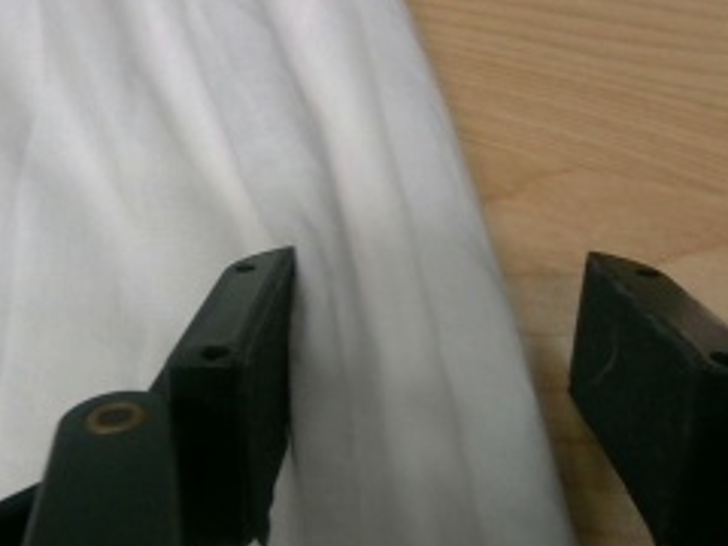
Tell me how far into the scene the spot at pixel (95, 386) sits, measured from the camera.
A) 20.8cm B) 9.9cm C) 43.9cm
B
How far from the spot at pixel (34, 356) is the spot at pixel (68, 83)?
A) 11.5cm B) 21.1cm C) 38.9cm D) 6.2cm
D
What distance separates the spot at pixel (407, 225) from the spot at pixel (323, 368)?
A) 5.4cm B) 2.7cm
B
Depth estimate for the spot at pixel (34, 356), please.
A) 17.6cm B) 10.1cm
B
